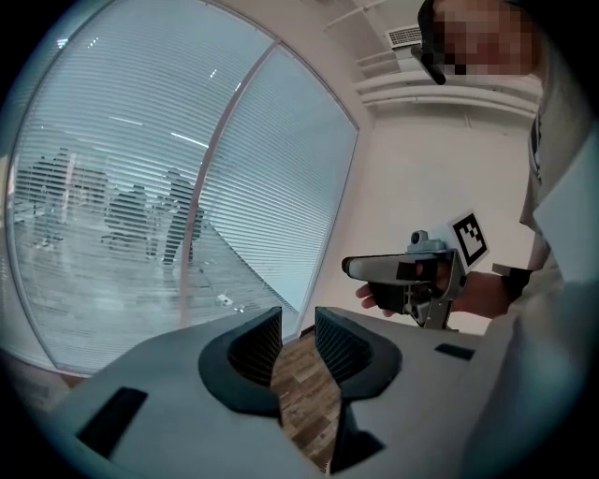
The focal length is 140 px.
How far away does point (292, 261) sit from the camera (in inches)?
42.26

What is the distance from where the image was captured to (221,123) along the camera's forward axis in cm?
50.4

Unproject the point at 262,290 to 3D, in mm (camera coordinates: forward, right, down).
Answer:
(951, -259, 363)

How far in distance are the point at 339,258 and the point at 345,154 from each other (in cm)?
104.2

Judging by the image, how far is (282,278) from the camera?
1051 millimetres

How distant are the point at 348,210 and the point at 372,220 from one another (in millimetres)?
258

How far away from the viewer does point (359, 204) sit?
1.437 metres

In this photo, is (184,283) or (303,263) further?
(303,263)

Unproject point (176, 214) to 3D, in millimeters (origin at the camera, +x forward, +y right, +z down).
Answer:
(499, -534, -107)

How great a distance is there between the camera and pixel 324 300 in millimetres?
1468

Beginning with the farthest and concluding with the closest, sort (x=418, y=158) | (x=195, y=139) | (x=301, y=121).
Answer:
(x=418, y=158) → (x=301, y=121) → (x=195, y=139)

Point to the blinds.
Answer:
[140, 186]

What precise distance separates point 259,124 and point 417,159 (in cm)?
150.9

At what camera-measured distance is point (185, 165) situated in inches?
18.52

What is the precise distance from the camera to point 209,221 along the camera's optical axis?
2.013 ft

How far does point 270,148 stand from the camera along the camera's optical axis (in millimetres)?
718

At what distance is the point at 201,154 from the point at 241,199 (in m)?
0.292

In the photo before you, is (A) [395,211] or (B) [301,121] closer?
(B) [301,121]
